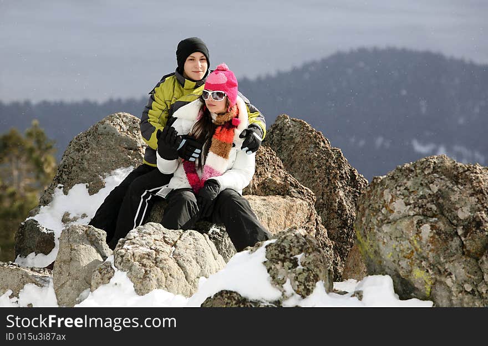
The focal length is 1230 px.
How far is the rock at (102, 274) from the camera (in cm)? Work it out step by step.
Endpoints: (90, 284), (114, 269)
Physical span ≈ 19.0 cm
Span in pixels = √((114 - 90)² + (284 - 269)²) = 28 px
Depth = focal length × physical span / span in pixels = 1230 × 19.0 / 28 = 834.6 cm
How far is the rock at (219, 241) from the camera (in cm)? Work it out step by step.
Endpoints: (211, 225), (232, 256)
Physical span ≈ 34.7 cm
Span in pixels = √((232 - 211)² + (256 - 225)²) = 37 px
Depth = focal length × physical span / span in pixels = 1230 × 34.7 / 37 = 1153.5 cm
